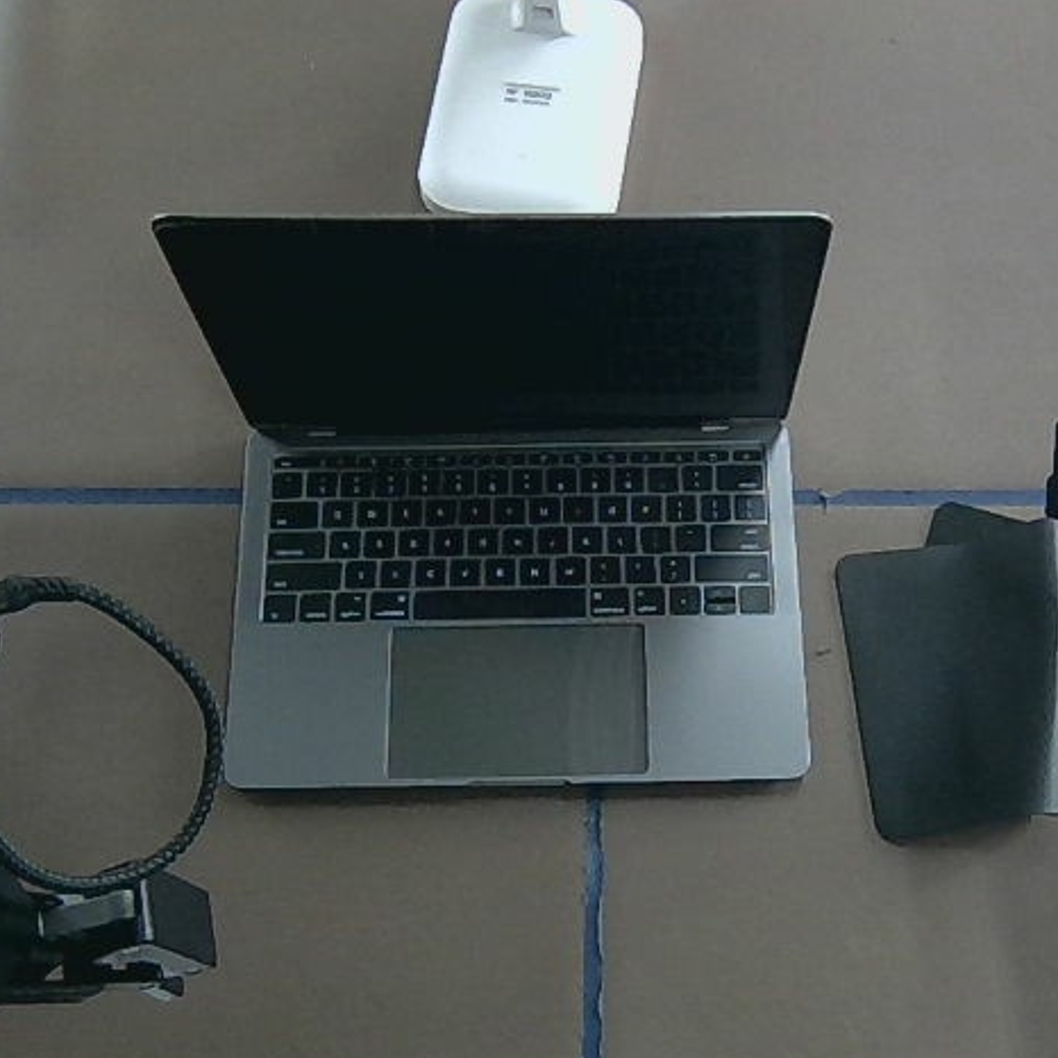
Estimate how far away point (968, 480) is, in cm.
90.1
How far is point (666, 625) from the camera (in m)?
0.858
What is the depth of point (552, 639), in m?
0.858
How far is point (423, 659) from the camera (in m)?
0.853
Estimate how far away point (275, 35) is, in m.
1.018
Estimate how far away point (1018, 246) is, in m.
0.966
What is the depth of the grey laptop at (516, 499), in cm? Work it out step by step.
Actual size: about 31.1 cm
Opposite edges: (239, 499), (793, 499)
Size in pixels = 793 - 239 = 554 px
Focal length: about 1590 px
Depth = focal length * actual size / size in pixels = 1590 * 31.1 / 554 = 89.3 cm
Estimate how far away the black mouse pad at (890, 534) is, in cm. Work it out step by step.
Actual size: about 7.1 cm
Opposite edges: (836, 564), (945, 505)
Size in pixels = sqrt((945 - 836)^2 + (564 - 505)^2) = 124 px
Depth = focal length * actual size / size in pixels = 1590 * 7.1 / 124 = 91.0 cm
